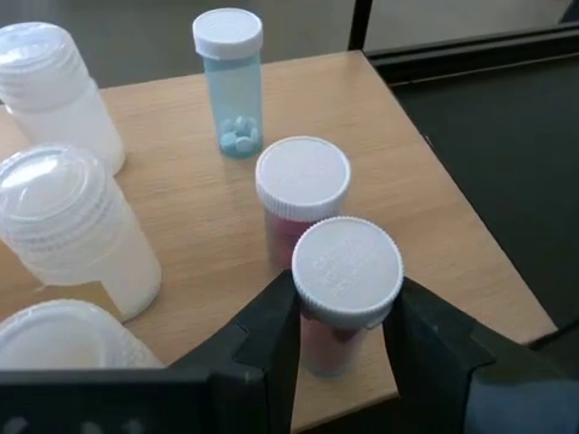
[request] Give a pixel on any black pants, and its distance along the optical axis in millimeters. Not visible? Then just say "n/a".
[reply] n/a
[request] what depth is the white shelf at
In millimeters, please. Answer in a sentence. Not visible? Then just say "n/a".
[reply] n/a
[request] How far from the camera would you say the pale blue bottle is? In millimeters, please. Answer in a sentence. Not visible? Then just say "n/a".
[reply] The estimated depth of the pale blue bottle from the camera is 156 mm.
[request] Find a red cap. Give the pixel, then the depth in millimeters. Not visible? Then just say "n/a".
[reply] n/a
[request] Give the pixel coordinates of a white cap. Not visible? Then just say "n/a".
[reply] <348, 274>
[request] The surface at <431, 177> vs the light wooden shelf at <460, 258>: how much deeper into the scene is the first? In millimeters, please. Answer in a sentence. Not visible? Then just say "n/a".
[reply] In this image, the surface at <431, 177> is behind the light wooden shelf at <460, 258> by roughly 25 mm.
